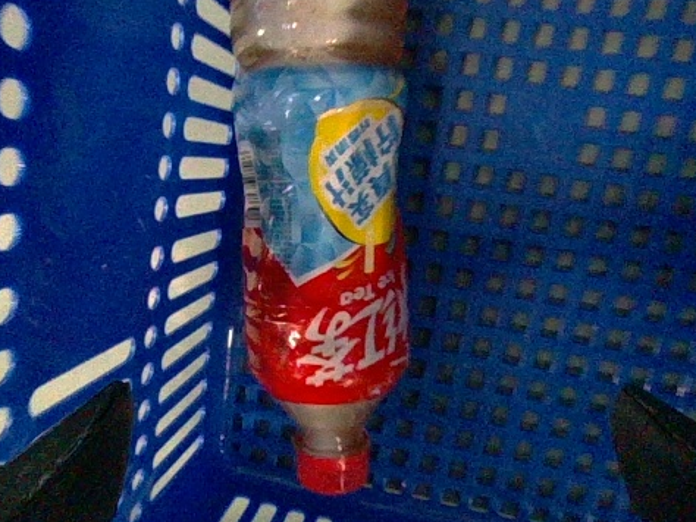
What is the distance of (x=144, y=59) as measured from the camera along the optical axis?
0.564 ft

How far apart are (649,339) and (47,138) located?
0.813ft

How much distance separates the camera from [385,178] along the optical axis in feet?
0.704

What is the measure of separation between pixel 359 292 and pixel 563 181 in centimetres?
10.6

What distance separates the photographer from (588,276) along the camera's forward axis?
25.9 cm

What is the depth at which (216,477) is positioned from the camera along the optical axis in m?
0.281

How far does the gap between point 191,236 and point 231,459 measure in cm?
13.0

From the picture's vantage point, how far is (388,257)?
222 millimetres

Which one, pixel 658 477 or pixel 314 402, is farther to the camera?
pixel 314 402

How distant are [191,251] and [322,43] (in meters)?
0.091

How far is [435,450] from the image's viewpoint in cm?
27.7

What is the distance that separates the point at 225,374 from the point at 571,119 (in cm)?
19.2

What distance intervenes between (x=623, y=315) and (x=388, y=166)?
130mm

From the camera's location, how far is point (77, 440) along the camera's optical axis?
0.080 meters

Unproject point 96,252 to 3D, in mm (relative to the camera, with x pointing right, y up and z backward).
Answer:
(-72, 2, -163)

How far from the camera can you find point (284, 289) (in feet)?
0.709

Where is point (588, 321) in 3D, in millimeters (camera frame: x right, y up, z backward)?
(106, -27, -263)

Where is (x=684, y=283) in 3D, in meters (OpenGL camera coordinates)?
(0.144, -0.010, -0.255)

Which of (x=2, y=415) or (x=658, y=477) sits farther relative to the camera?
(x=2, y=415)

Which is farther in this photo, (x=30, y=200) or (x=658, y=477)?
(x=30, y=200)

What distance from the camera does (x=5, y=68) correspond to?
11.8 centimetres

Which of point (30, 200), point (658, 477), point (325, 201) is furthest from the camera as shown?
point (325, 201)

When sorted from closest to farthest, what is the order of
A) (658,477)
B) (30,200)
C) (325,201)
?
(658,477) < (30,200) < (325,201)
